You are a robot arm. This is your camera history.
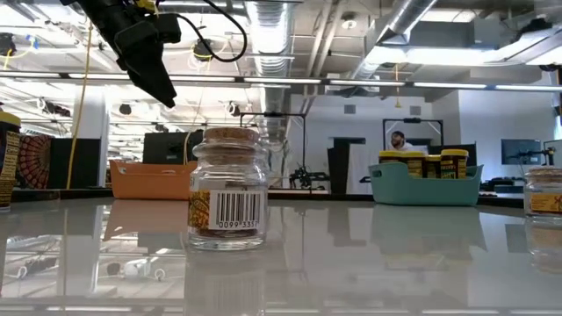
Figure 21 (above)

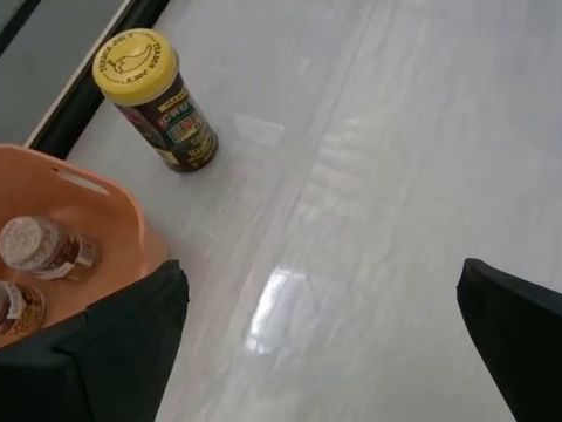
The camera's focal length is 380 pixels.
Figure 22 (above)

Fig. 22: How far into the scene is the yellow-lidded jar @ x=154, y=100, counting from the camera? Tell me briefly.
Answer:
Roughly 23.0 cm from the viewpoint.
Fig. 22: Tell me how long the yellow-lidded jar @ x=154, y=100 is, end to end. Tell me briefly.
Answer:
Best guess, 11.4 cm.
